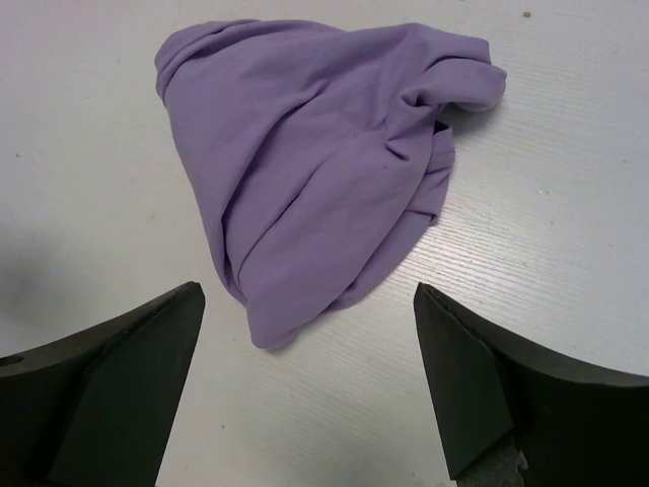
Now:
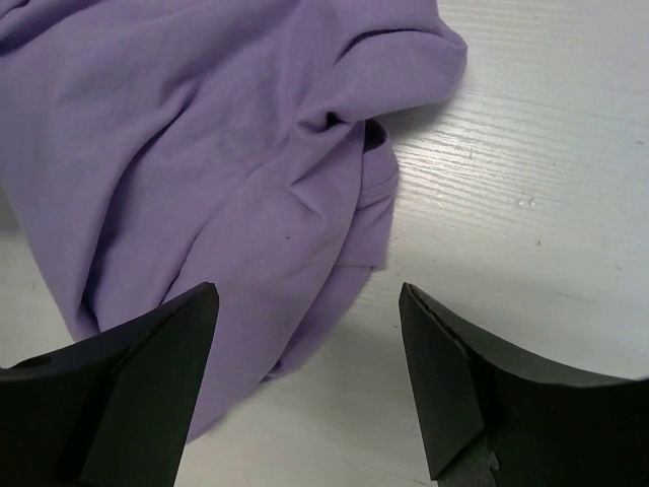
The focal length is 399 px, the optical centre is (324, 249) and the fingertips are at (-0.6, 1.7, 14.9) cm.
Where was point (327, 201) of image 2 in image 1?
[413, 150]
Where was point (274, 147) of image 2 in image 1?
[372, 127]
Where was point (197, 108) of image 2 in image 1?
[326, 95]
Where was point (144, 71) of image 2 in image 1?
[301, 66]
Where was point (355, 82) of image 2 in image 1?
[438, 79]
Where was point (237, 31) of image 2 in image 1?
[358, 54]
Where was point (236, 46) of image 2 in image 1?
[355, 64]
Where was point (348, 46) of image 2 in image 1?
[433, 62]
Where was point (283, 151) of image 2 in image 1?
[379, 126]
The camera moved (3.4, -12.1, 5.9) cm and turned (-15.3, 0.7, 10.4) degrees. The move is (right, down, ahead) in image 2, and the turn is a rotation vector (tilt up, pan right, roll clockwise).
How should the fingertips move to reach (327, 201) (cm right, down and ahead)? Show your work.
Match in image 1: (413, 150)
Lens distortion: small
Corrected for the turn = (413, 150) rotated by (15.3, -0.7, -10.4) degrees = (386, 10)
Parallax in y = 10 − 201 = -191 px
Pixels from centre = 10 − 249 = -239 px
Depth = (focal length × move down − pixels from centre × move ahead) ÷ parallax = (399 × (-12.1) − (-239) × 5.9) ÷ (-191) = (-4827.9 − (-1410.1)) ÷ (-191) = -3417.8 ÷ (-191) = 17.9 cm
Right of the camera = (x − centre x) × depth ÷ focal length = (327 − 324) × 17.9 ÷ 399 = 0.1 cm
Down from the camera = (y − centre y) × depth ÷ focal length = (201 − 249) × 17.9 ÷ 399 = -2.2 cm
From the fingertips = (right, down, depth) − fingertips = (0.1, -2.2, 17.9) − (-0.6, 1.7, 14.9) = (0.7, -3.9, 3.0) cm
Is that point where the fingertips would close? no
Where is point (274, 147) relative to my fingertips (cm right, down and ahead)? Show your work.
Match in image 1: (372, 127)
Lens distortion: small
Corrected for the turn = (372, 127) rotated by (15.3, -0.7, -10.4) degrees = (337, -10)
Parallax in y = -10 − 147 = -157 px
Pixels from centre = -10 − 249 = -259 px
Depth = (focal length × move down − pixels from centre × move ahead) ÷ parallax = (399 × (-12.1) − (-259) × 5.9) ÷ (-157) = (-4827.9 − (-1528.1)) ÷ (-157) = -3299.8 ÷ (-157) = 21.0 cm
Right of the camera = (x − centre x) × depth ÷ focal length = (274 − 324) × 21.0 ÷ 399 = -2.6 cm
Down from the camera = (y − centre y) × depth ÷ focal length = (147 − 249) × 21.0 ÷ 399 = -5.4 cm
From the fingertips = (right, down, depth) − fingertips = (-2.6, -5.4, 21.0) − (-0.6, 1.7, 14.9) = (-2.0, -7.1, 6.1) cm
Is that point where the fingertips would close? no
